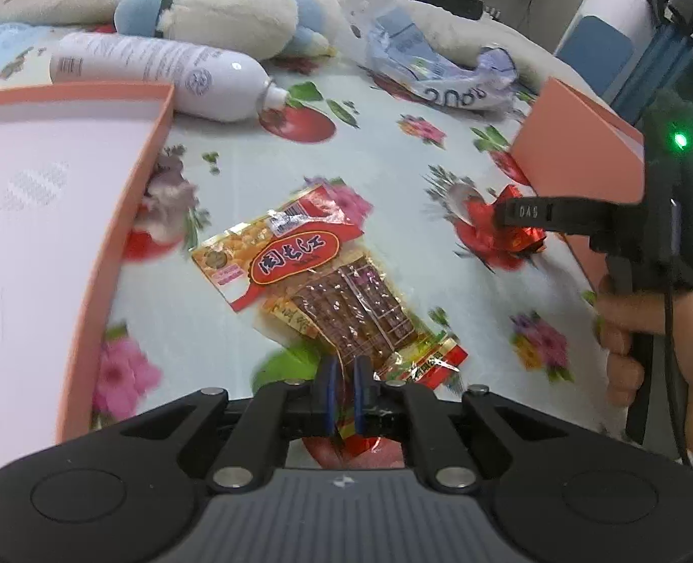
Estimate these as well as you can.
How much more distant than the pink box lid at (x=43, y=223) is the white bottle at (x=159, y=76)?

About 68 millimetres

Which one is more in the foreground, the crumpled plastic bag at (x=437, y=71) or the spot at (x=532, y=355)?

The spot at (x=532, y=355)

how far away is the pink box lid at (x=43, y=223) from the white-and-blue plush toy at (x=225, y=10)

About 225 millimetres

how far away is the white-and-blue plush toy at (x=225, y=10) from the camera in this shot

About 249 millimetres

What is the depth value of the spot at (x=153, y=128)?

About 199 millimetres

